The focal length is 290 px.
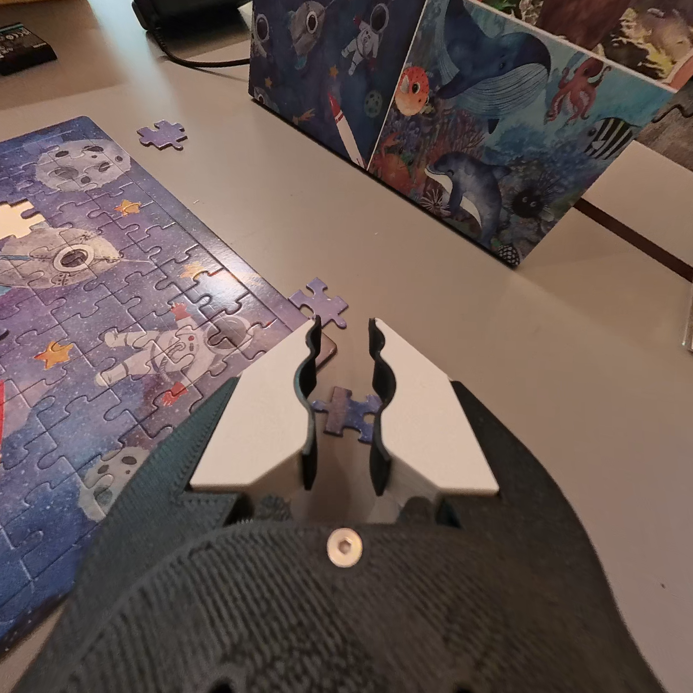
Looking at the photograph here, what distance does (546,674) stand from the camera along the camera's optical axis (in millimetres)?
38

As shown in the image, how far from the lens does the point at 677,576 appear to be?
149mm

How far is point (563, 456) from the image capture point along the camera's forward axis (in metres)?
0.170

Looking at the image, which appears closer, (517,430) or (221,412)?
(221,412)

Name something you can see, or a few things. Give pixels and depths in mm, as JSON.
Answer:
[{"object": "picture box", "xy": [450, 131], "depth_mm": 209}]

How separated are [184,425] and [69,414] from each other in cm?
12.3

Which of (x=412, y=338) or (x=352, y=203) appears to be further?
(x=352, y=203)

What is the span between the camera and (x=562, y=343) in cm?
20.4

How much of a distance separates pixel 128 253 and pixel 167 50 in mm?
263

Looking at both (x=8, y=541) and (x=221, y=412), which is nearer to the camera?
(x=221, y=412)

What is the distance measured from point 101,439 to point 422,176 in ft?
0.899

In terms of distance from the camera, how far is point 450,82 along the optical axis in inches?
7.69

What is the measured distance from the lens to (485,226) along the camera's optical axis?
22.5cm

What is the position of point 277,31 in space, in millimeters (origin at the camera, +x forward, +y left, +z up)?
(241, 58, 261)

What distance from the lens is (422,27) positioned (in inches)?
7.48

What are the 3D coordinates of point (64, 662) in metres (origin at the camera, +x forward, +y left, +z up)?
(0.041, 0.040, -0.045)

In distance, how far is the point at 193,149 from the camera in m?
0.247

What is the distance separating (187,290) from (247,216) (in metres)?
0.077
